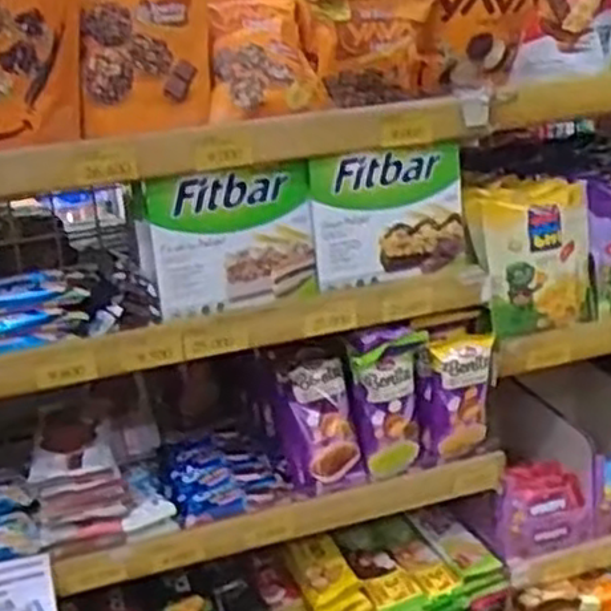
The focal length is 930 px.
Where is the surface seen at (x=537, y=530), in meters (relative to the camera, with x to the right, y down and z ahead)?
(0.254, 0.246, 1.036)

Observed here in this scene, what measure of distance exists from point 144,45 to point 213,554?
1.589 feet

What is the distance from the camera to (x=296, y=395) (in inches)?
37.52

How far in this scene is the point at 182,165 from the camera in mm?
830

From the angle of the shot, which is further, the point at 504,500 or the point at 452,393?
the point at 504,500

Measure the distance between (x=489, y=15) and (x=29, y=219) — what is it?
795mm

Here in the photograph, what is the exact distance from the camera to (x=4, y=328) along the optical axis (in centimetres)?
82.1

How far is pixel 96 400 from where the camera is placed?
1.036 m

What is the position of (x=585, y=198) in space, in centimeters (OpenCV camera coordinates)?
(28.8, -11.0, 96.2)

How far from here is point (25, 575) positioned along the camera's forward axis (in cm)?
84.6

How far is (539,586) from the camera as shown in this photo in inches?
40.59

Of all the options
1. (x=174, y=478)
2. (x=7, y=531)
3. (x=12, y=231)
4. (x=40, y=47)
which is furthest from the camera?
(x=12, y=231)

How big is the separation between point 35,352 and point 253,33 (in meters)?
0.343

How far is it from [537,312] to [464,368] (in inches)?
3.94

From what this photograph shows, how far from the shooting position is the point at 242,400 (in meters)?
1.236

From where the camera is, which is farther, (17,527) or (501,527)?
(501,527)

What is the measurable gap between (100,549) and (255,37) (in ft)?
1.631

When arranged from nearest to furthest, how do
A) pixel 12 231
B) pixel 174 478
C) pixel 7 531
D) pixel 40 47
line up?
pixel 40 47 → pixel 7 531 → pixel 174 478 → pixel 12 231

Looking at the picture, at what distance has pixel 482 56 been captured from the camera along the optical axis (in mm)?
869

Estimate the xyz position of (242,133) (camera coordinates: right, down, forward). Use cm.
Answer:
(-5.7, -15.6, 84.0)

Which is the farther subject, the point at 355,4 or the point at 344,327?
the point at 344,327

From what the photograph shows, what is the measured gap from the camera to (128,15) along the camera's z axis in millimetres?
799

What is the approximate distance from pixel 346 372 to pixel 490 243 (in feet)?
0.642
